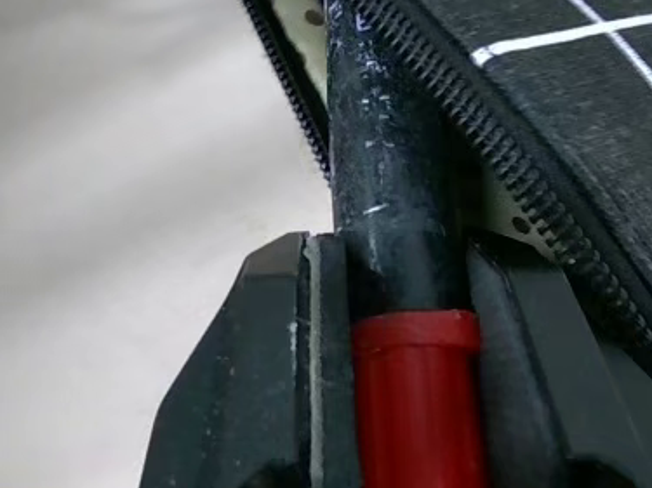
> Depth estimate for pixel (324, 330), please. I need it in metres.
0.073
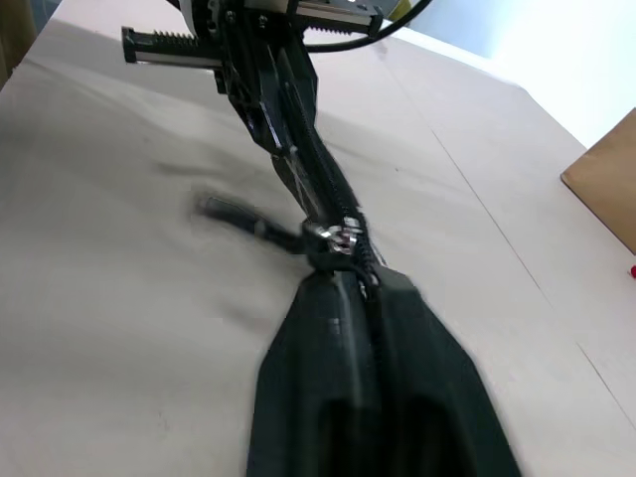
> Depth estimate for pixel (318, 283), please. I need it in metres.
0.080
